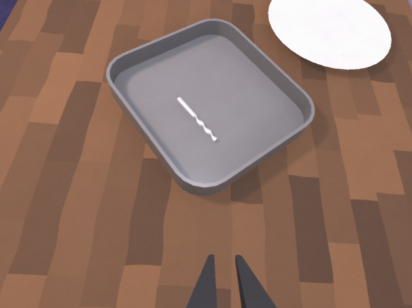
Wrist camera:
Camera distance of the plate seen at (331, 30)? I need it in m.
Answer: 0.514m
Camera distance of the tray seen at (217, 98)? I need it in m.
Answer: 0.419m
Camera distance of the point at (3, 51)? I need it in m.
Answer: 0.426m
